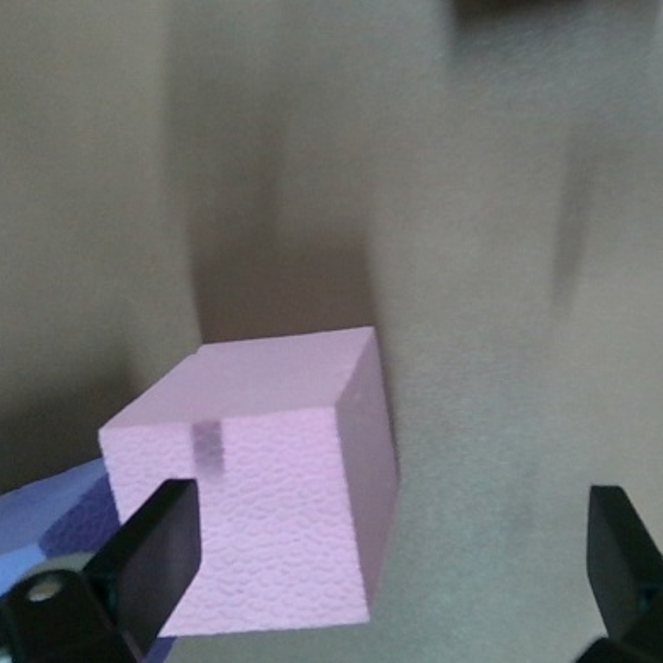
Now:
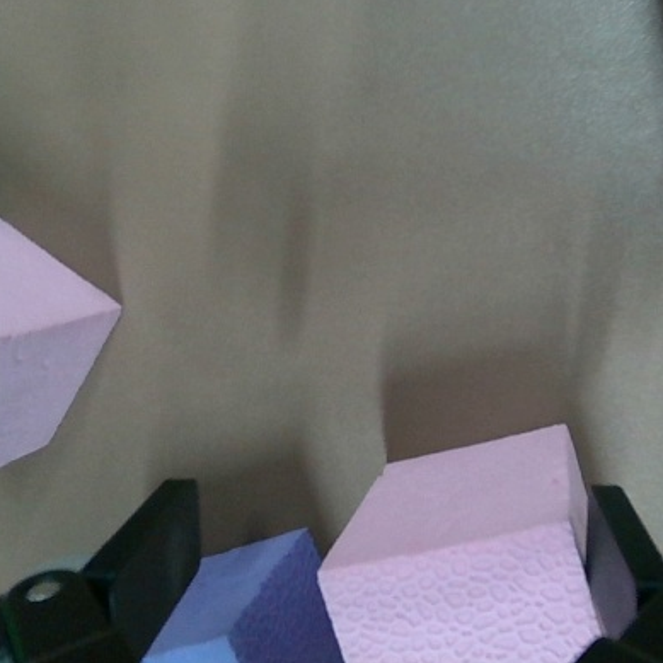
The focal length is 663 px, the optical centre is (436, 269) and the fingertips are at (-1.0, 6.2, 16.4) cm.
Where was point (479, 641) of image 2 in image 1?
[243, 502]
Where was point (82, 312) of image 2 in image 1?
out of view
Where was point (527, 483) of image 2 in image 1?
[314, 373]
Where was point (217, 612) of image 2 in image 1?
[32, 519]
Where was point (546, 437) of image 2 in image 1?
[350, 336]
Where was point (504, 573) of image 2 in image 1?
[272, 446]
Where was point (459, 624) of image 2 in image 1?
[226, 487]
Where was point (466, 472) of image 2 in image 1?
[267, 359]
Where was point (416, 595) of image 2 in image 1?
[190, 458]
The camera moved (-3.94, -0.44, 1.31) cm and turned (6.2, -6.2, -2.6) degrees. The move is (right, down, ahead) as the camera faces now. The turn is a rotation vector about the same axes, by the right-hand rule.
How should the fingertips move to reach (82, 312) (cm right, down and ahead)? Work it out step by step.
Match in image 1: out of view, so can't triangulate
Depth: about 20.9 cm
Right of the camera = (x - centre x) * depth / focal length = (82 - 436) * 20.9 / 663 = -11.2 cm
Down from the camera = (y - centre y) * depth / focal length = (312 - 269) * 20.9 / 663 = 1.4 cm
From the fingertips = (right, down, depth) - fingertips = (-11.2, 1.4, 20.9) - (-1.0, 6.2, 16.4) = (-10.2, -4.8, 4.5) cm
If I closed now, would that point be between the fingertips? no
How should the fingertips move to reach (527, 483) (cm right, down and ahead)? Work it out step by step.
Match in image 1: (314, 373)
Lens distortion: small
Corrected for the turn = (314, 373) rotated by (-6.2, 6.2, 2.6) degrees = (379, 442)
Parallax in x = 379 - 527 = -148 px
Pixels from centre = 379 - 436 = -57 px
Depth = (focal length * move right - pixels from centre * move ahead) / parallax = (663 * (-3.94) - (-57) * 1.31) / (-148) = (-2612.22 - (-74.67)) / (-148) = -2537.55 / (-148) = 17.1 cm
Right of the camera = (x - centre x) * depth / focal length = (527 - 436) * 17.1 / 663 = 2.3 cm
Down from the camera = (y - centre y) * depth / focal length = (483 - 269) * 17.1 / 663 = 5.5 cm
From the fingertips = (right, down, depth) - fingertips = (2.3, 5.5, 17.1) - (-1.0, 6.2, 16.4) = (3.3, -0.7, 0.7) cm
If I closed now, would that point be between the fingertips? maybe
